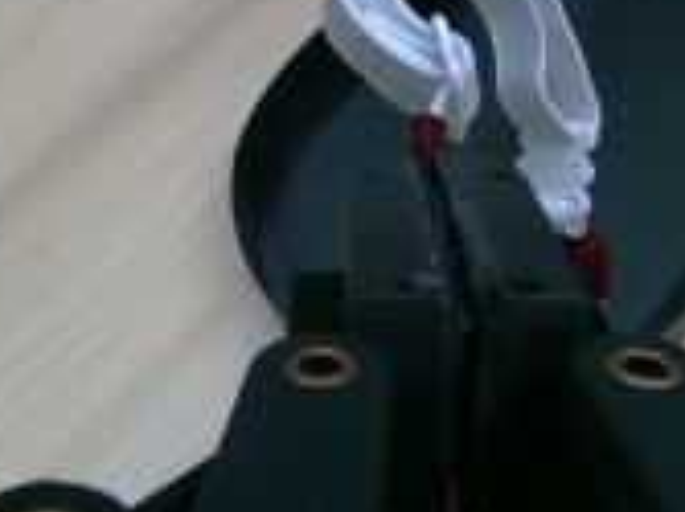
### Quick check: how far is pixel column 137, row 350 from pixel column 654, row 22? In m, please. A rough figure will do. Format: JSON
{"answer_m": 0.22}

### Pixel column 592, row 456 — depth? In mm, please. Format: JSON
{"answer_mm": 69}

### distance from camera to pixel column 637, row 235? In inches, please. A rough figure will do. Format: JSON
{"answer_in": 11}

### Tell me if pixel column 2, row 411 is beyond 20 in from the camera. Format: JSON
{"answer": false}

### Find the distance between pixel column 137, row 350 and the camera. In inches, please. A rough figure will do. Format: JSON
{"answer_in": 11}

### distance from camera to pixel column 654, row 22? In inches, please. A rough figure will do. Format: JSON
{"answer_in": 13}

